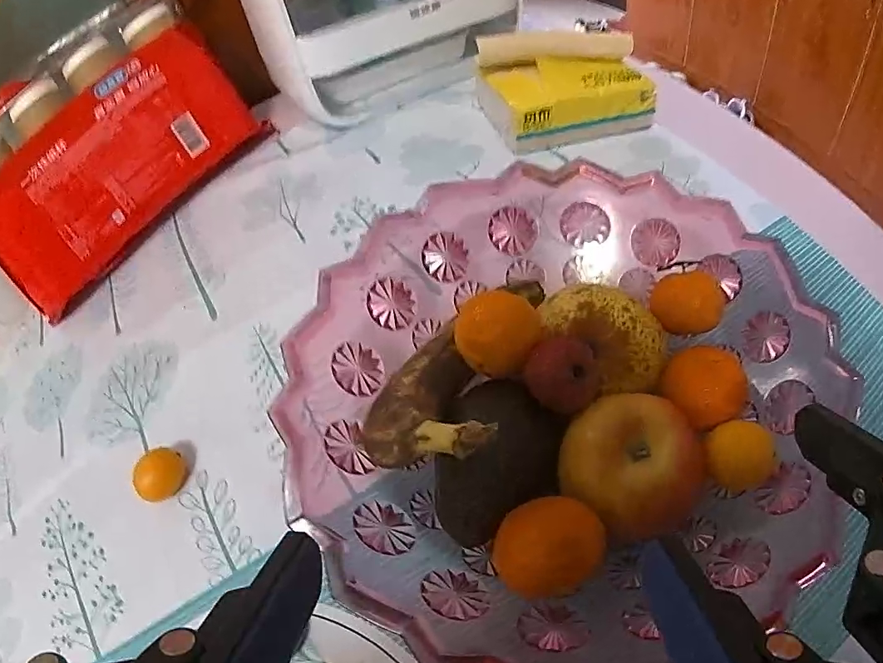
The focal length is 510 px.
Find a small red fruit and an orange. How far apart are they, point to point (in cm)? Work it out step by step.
Small red fruit: pixel (563, 374), depth ≈ 20.9 cm
Orange: pixel (550, 543), depth ≈ 18.5 cm
Gap in the image plane ≈ 6.5 cm
Depth gap = 20.9 − 18.5 = 2.4 cm
Straight-line distance = √(gap in the image plane² + depth gap²) = √(6.5² + 2.4²) = 6.9 cm
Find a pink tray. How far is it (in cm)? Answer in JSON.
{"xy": [572, 225], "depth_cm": 28.5}
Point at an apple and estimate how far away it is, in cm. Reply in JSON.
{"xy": [633, 457], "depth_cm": 20.3}
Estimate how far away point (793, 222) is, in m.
0.329
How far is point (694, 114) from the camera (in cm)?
40.1
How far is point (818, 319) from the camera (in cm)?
21.2
